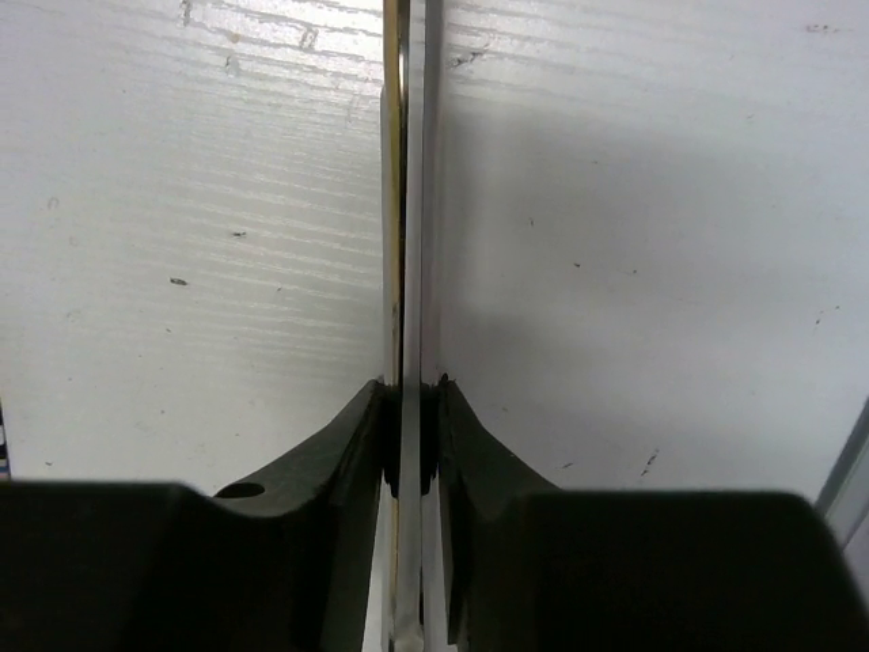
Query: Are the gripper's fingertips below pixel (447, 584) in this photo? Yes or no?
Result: No.
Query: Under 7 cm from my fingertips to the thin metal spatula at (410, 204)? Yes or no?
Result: Yes.
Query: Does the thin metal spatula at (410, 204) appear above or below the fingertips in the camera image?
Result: Above.
